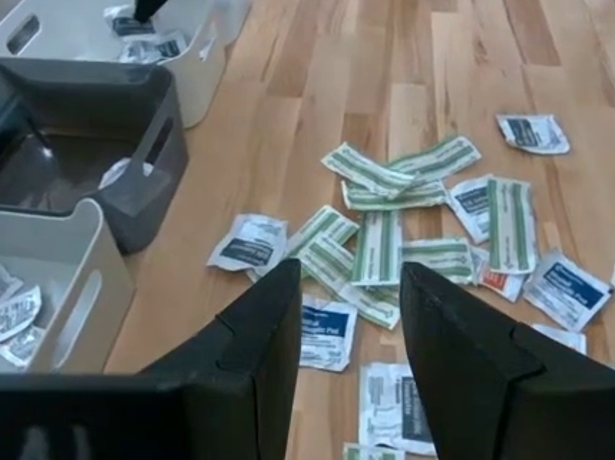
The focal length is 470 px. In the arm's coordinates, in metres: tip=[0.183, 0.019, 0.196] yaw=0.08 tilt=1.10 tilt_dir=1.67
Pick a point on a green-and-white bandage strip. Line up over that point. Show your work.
Green-and-white bandage strip: at (515, 257)
Going straight down, the gripper lands: below the picture
Gap right in the picture ≈ 0.127 m
Gap up in the picture ≈ 0.144 m
Picture right, in the arm's axes = (cos(yaw), sin(yaw)) = (cos(0.08), sin(0.08)) = (0.997, 0.080)
Picture up, in the arm's axes = (-sin(yaw), cos(yaw)) = (-0.080, 0.997)
Move = gap right * picture right + gap up * picture up = 0.127 * (0.997, 0.080) + 0.144 * (-0.080, 0.997) = (0.115, 0.154) m
New position = tip + move = (0.183, 0.019) + (0.115, 0.154) = (0.298, 0.173) m
Distance to move = sqrt(0.115^2 + 0.154^2) = 0.192 m
Already lined up (within 0.02 m)? 0.192 >= 0.02, so no
